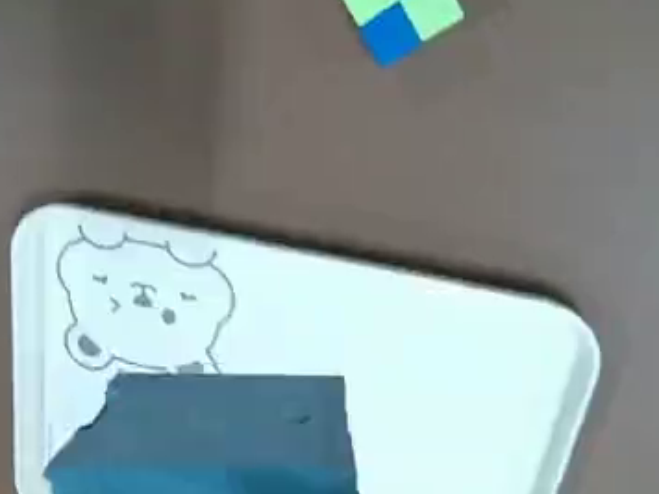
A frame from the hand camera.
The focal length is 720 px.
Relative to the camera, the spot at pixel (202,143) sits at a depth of 35cm.
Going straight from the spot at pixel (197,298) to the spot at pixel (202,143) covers 8cm.
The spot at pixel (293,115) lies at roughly 34cm from the camera.
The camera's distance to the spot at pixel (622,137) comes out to 33cm.
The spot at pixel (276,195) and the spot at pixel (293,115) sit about 4cm from each other.
